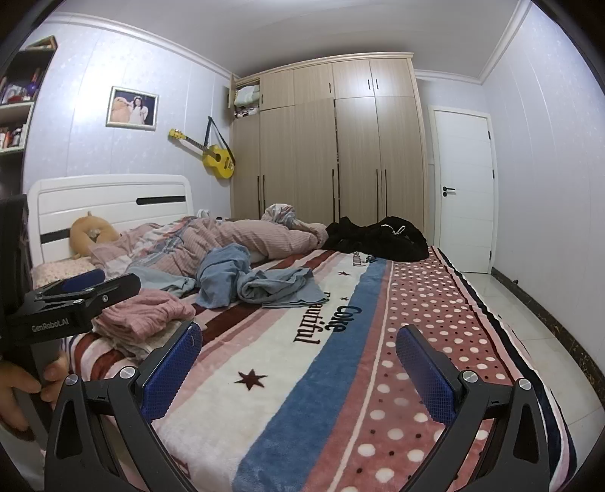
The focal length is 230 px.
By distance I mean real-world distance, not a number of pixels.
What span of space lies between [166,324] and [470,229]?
2.98 meters

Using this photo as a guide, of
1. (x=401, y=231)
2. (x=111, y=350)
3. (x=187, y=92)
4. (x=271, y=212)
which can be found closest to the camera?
(x=111, y=350)

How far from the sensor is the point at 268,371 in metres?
0.36

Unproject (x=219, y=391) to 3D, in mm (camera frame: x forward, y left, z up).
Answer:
(302, 119, -206)

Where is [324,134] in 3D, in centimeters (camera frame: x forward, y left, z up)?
(207.4, -27.4, 122.5)

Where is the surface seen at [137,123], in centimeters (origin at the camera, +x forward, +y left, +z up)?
(133.8, 131.9, 110.6)

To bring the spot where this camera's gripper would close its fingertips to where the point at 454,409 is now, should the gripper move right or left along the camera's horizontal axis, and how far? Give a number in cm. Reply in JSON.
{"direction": "right", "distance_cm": 5.3}

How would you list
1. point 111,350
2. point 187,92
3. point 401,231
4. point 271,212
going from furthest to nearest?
point 187,92, point 271,212, point 401,231, point 111,350

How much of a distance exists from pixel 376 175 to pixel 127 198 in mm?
2111

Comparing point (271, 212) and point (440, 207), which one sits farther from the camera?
point (440, 207)

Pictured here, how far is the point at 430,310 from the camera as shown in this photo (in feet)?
1.70

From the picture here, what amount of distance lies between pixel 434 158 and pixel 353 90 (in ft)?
3.94

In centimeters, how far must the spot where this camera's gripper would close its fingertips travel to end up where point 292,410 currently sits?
22.0

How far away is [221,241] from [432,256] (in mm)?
1031

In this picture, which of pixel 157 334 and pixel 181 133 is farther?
pixel 181 133

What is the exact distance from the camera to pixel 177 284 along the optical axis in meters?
0.72

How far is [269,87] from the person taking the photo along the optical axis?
2.14 m

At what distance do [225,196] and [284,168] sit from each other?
2.628 feet

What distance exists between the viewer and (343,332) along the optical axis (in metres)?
0.47

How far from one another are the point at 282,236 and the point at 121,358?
0.94 meters

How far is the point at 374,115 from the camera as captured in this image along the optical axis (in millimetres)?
1858

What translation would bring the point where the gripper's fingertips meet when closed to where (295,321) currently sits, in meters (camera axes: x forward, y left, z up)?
(0.412, 0.006, -0.115)

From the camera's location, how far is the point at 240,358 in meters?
0.39

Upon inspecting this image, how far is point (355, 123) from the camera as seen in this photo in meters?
1.95

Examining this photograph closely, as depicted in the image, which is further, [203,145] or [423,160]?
[203,145]

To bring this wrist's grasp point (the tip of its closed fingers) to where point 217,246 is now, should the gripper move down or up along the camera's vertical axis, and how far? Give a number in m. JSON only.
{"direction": "up", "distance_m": 0.087}

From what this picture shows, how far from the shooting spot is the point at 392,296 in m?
0.64
